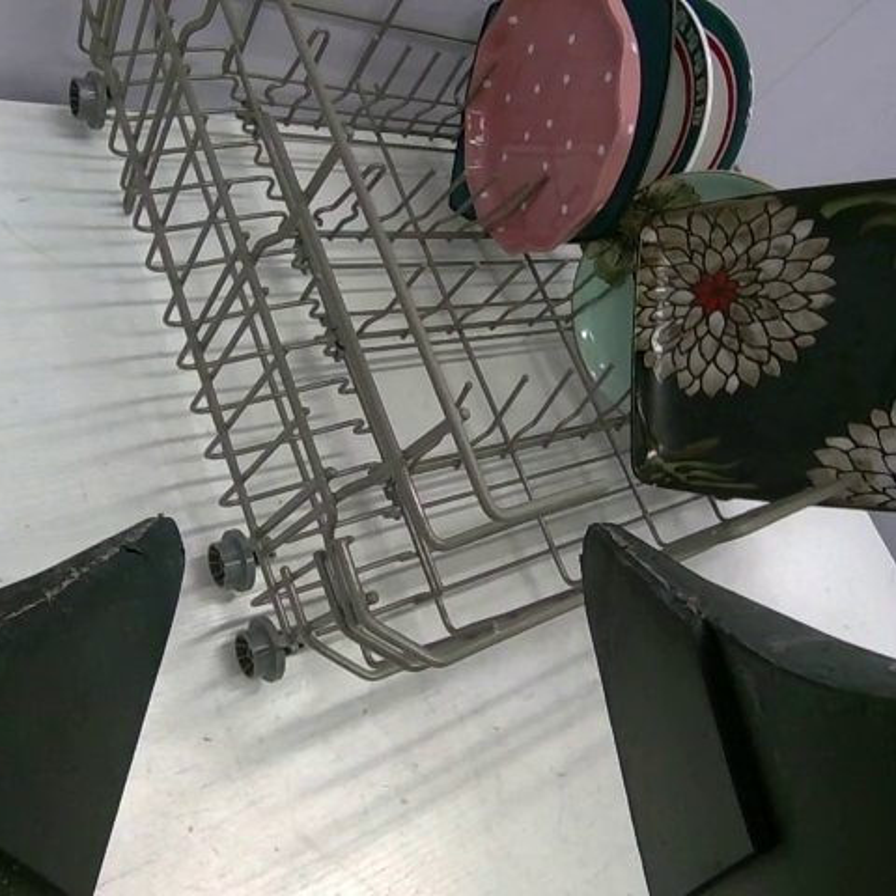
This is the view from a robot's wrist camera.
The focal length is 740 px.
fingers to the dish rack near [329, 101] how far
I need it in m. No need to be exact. 0.20
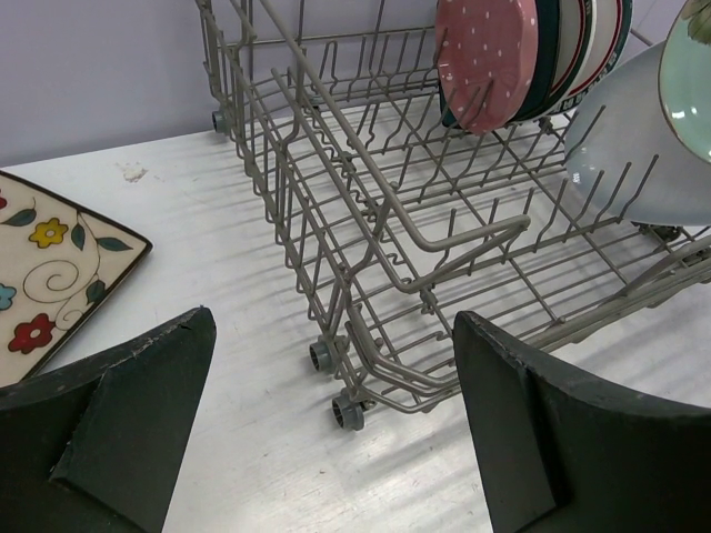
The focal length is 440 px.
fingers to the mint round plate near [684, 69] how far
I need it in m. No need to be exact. 0.43
